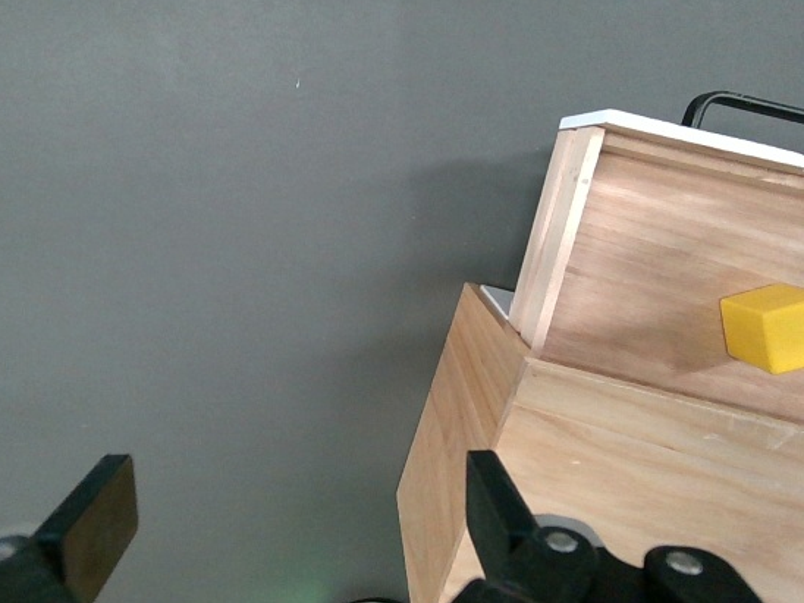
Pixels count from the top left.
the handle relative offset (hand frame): 297 millimetres right, 158 millimetres up, 239 millimetres forward
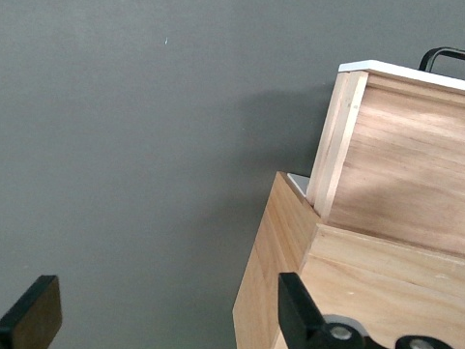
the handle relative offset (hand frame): 275 millimetres right, 152 millimetres up, 239 millimetres forward
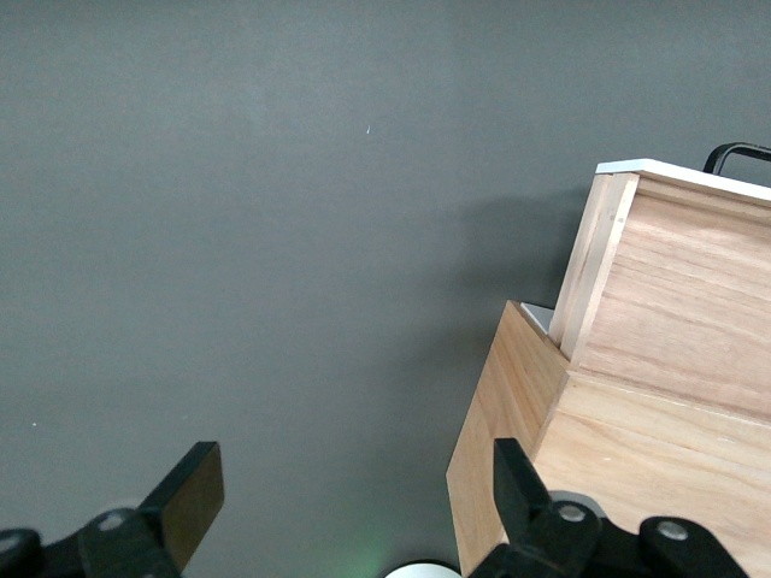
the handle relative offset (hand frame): 294 millimetres right, 159 millimetres up, 220 millimetres forward
